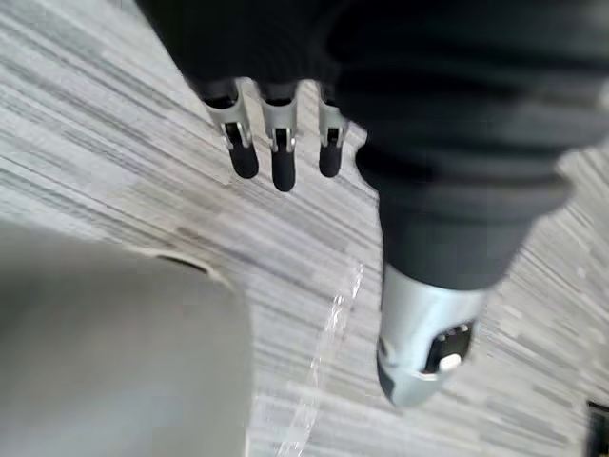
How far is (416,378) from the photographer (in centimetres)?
7.7

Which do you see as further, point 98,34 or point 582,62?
point 98,34

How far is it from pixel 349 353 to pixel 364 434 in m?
0.189

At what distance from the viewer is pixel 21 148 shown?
0.407 metres

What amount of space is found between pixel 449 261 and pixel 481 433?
1.045 m

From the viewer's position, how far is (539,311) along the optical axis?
38.93 inches

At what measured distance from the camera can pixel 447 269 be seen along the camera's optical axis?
0.201 feet

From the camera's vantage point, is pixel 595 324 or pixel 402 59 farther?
pixel 595 324

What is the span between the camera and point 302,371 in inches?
22.92

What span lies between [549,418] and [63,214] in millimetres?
1458

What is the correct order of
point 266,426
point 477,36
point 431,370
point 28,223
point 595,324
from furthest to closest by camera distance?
1. point 595,324
2. point 266,426
3. point 28,223
4. point 431,370
5. point 477,36

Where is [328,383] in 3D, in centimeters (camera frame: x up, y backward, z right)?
(-31.3, -61.1, 3.3)

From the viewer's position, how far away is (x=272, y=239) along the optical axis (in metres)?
0.566

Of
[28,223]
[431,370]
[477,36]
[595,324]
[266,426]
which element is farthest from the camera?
[595,324]

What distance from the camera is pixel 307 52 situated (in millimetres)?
65

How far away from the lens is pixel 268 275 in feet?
1.830

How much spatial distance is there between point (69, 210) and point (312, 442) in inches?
23.82

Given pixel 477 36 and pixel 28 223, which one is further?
pixel 28 223

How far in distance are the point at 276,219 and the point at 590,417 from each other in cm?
150.0

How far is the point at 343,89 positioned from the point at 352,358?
25.99 inches

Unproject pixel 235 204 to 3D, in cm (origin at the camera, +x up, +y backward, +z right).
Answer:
(6.0, -53.5, -14.5)

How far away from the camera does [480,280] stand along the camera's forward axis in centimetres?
6.2

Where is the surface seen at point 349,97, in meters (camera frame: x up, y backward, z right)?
(0.030, -0.061, 0.008)
